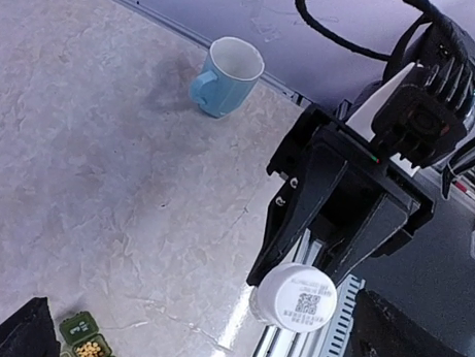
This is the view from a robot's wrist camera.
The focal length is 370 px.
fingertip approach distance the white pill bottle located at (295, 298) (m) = 0.024
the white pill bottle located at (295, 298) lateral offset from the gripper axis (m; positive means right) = +0.035
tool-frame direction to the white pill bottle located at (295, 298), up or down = down
